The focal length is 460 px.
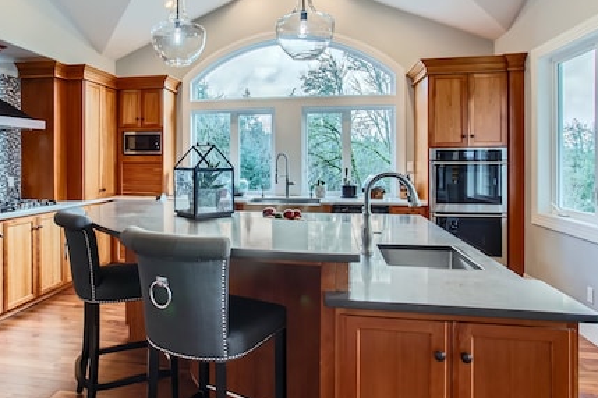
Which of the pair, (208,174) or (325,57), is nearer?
(208,174)

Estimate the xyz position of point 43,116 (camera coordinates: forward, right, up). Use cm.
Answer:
(462, -274, 89)

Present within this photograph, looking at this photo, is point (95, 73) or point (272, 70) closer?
point (95, 73)

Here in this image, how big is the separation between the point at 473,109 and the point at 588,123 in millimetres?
1138

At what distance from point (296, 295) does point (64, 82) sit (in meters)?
4.05

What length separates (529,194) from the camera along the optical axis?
4.74m

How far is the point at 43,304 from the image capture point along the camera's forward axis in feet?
13.4

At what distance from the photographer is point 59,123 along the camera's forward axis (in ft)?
15.4

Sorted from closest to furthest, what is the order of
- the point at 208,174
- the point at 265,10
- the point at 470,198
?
the point at 208,174, the point at 470,198, the point at 265,10

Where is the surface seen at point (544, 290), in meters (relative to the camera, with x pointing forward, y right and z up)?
(1.75, 0.83, -0.31)

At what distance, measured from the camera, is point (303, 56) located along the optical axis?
9.14ft

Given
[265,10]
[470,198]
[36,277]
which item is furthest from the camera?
[265,10]

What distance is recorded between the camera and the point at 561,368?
5.14 feet

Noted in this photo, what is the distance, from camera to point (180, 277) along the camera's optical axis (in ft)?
5.13

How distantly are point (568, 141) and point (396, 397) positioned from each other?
3470 mm

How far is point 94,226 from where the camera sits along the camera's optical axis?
82.9 inches

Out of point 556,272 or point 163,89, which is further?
point 163,89

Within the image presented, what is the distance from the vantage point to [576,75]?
4083 mm

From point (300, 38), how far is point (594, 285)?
9.10ft

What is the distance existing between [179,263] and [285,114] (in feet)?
14.8

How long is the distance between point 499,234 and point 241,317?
12.4 ft

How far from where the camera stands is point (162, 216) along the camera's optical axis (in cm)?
248

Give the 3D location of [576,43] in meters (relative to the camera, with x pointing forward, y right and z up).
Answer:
(3.81, 2.12, 1.21)
